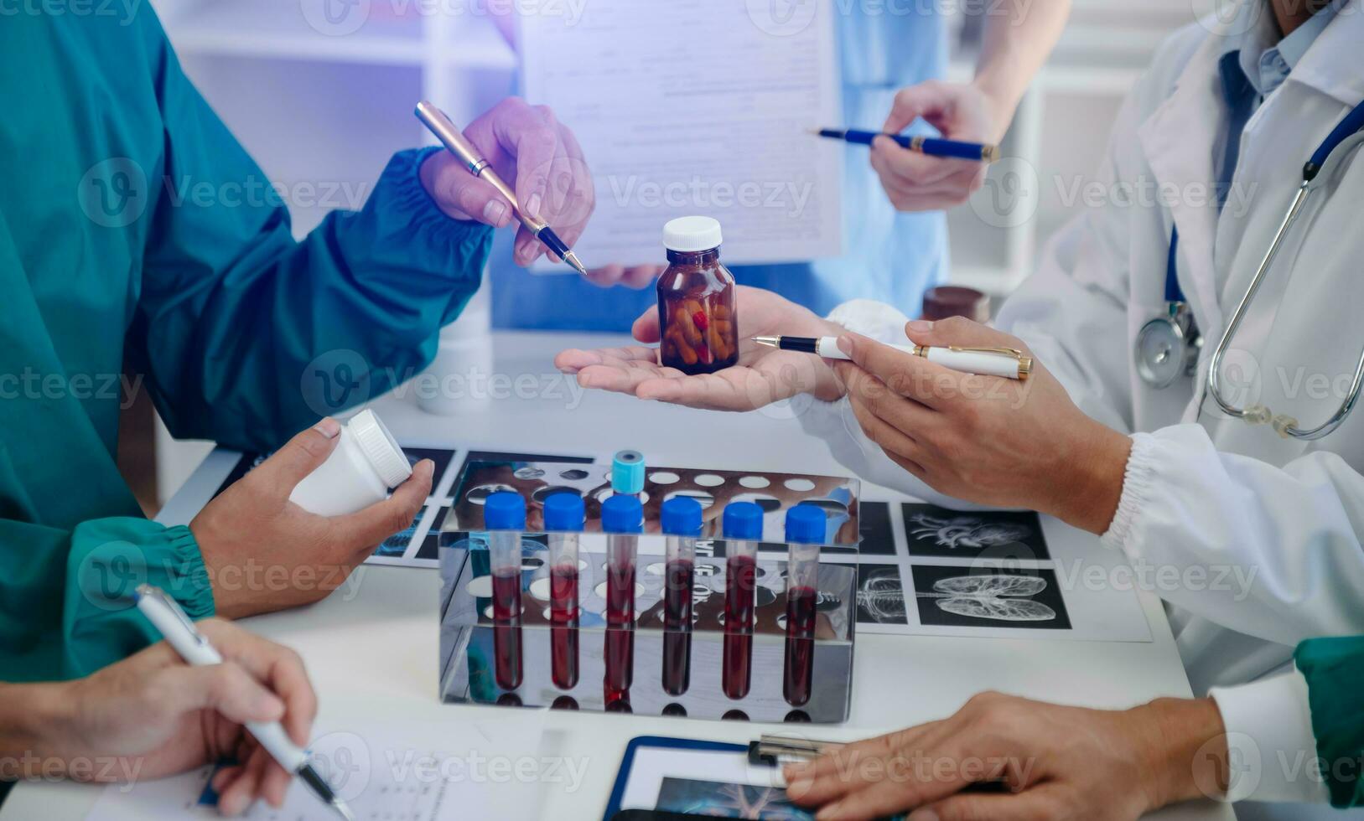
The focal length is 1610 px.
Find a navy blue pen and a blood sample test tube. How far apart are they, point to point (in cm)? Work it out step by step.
Navy blue pen: pixel (918, 143), depth ≈ 108.2 cm
Blood sample test tube: pixel (621, 588), depth ≈ 81.0 cm
Gap in the image plane ≈ 32.8 cm
Depth gap = 108.2 − 81.0 = 27.2 cm
Straight-line distance = √(gap in the image plane² + depth gap²) = √(32.8² + 27.2²) = 42.6 cm
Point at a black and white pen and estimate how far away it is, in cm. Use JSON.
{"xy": [939, 356], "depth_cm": 83.9}
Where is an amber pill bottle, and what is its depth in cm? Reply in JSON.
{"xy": [696, 299], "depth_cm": 89.9}
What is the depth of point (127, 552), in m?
0.80
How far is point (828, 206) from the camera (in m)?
1.20
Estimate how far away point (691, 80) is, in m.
1.17
